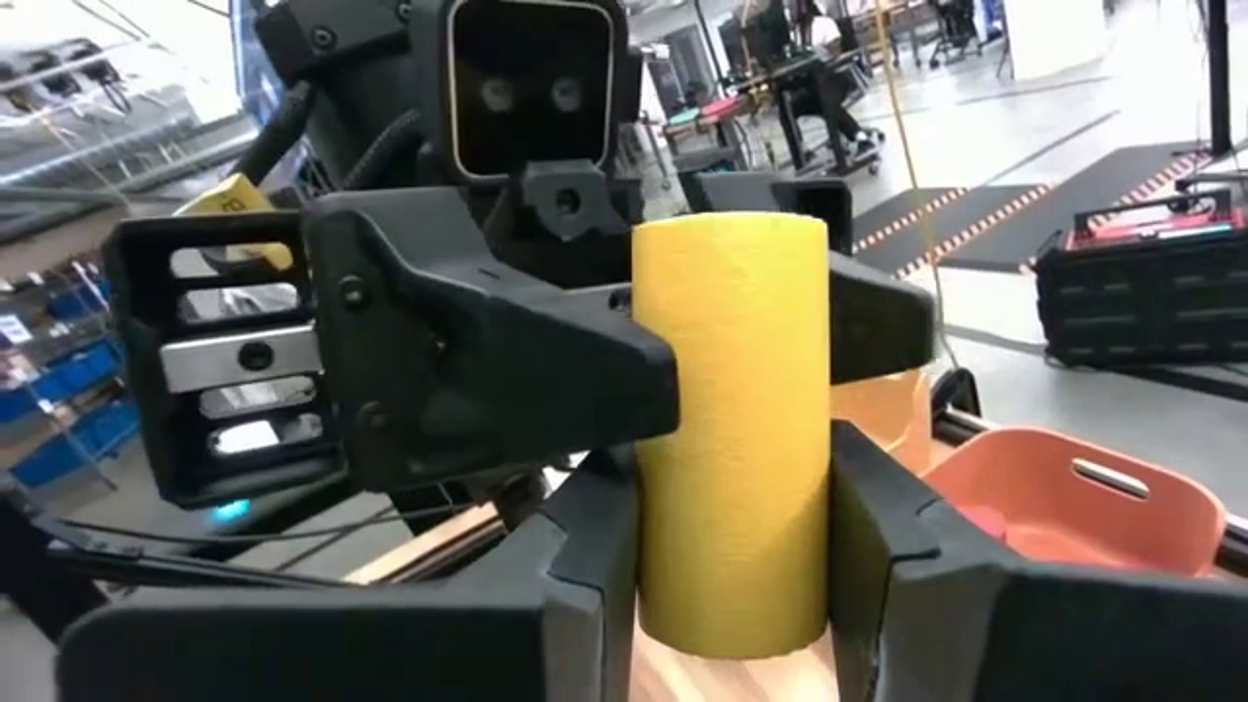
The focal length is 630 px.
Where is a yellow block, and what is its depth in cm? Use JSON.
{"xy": [730, 266], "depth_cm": 8.1}
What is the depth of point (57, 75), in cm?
373.4
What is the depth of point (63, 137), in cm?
382.8
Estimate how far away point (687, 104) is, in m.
4.52
